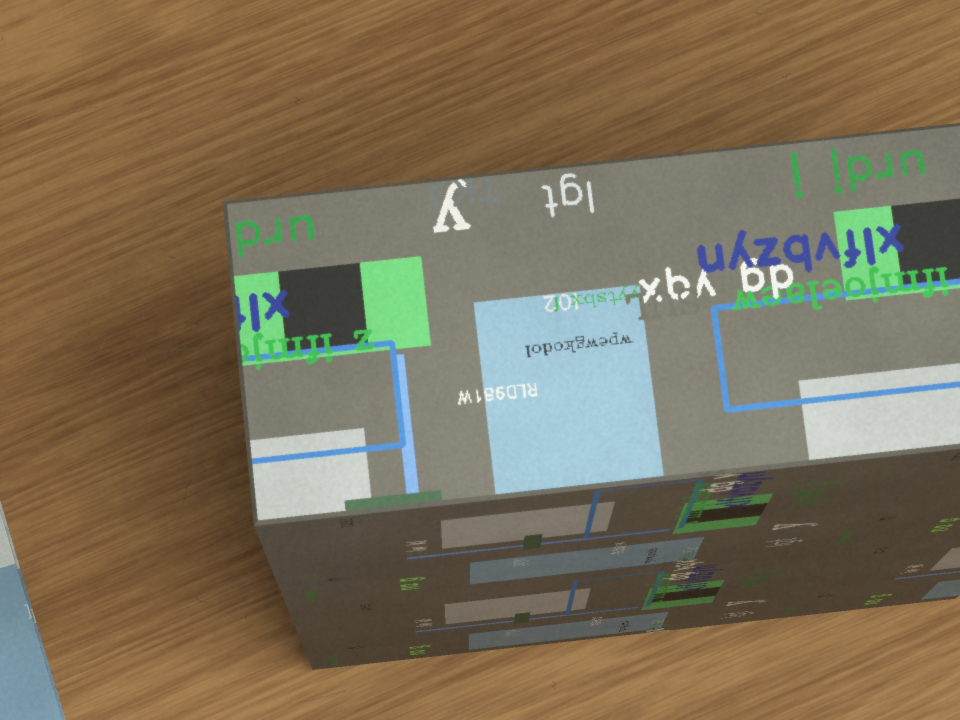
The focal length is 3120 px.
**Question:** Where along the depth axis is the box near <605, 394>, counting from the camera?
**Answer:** Approximately 54.3 centimetres

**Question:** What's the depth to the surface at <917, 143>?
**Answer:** Approximately 55.3 centimetres

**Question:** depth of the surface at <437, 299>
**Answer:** Approximately 54.7 centimetres

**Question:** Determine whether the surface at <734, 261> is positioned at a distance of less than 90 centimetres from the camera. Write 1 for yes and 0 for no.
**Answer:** 1

